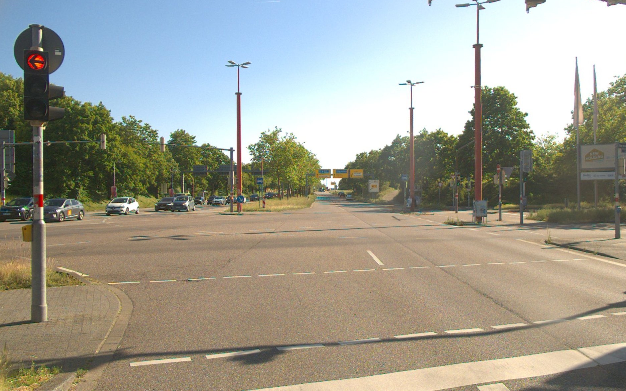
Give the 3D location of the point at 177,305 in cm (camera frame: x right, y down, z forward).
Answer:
(-195, 151, 776)

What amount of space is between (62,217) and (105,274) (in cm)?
2624

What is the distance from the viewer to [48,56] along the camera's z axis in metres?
6.62

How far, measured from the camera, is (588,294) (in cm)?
869

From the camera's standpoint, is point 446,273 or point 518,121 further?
point 518,121

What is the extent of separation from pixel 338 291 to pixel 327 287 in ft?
1.84

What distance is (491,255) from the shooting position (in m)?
14.2

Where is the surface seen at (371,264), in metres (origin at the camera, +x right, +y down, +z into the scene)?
(1.35, 1.51, 12.33)

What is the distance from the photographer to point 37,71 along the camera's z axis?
6.39 meters

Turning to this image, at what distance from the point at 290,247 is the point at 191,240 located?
4267 millimetres

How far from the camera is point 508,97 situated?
210ft

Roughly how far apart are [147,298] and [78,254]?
682cm

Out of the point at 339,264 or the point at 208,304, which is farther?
the point at 339,264

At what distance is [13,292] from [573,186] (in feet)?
229

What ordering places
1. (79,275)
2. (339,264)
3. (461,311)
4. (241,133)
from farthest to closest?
(241,133), (339,264), (79,275), (461,311)

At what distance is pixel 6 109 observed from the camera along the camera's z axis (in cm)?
7503

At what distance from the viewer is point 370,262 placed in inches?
498

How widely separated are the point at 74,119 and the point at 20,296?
2414 inches

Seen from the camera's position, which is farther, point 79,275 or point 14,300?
point 79,275

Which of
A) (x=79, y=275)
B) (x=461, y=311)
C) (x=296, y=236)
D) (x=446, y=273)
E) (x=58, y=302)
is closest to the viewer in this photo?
(x=461, y=311)

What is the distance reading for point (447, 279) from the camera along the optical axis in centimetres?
1026

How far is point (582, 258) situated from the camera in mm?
13819

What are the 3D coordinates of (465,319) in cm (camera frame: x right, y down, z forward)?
(195, 151, 685)
